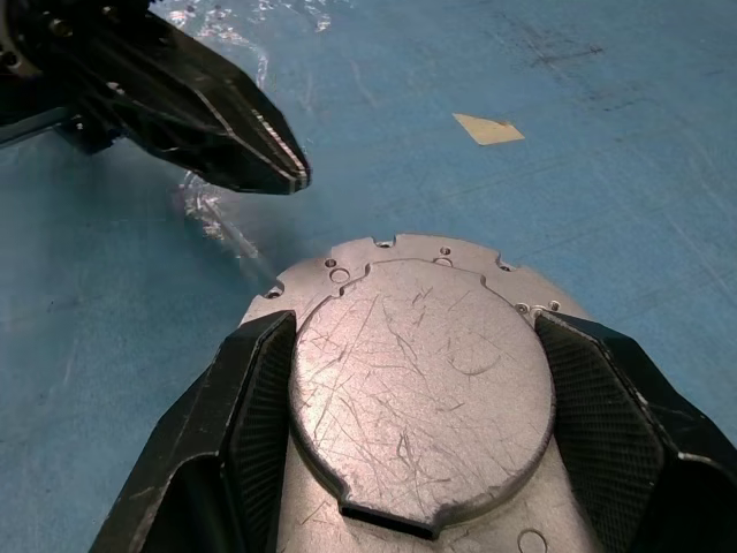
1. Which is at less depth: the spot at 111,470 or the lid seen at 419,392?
lid seen at 419,392
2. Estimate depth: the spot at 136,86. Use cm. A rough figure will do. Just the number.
11
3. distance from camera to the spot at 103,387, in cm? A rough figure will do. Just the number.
14
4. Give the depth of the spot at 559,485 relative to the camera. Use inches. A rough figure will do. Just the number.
3
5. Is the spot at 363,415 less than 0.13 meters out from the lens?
yes
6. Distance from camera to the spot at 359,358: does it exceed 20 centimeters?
no
